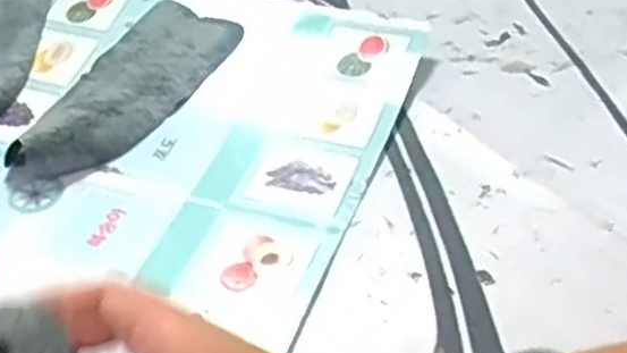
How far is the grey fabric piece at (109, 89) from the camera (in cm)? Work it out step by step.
Edges: (41, 179), (206, 17)
Real size ≈ 19.1 cm
Apparent size = sqrt((206 - 41)^2 + (179 - 17)^2) = 231 px
Focal length ≈ 770 px
Depth = focal length * real size / apparent size = 770 * 19.1 / 231 = 63.7 cm
